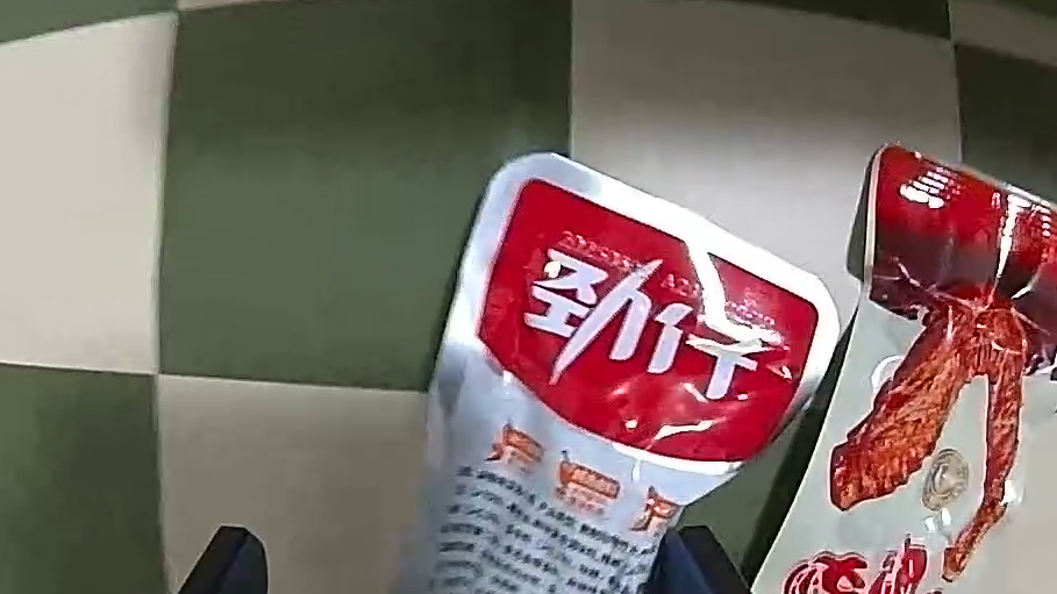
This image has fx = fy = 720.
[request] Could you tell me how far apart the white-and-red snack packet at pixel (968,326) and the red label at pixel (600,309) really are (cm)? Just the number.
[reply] 7.7
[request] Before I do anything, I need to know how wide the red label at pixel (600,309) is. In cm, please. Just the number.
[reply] 3.7
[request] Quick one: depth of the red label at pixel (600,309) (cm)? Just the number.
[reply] 12.1
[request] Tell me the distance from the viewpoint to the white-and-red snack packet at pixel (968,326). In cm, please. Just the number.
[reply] 11.5
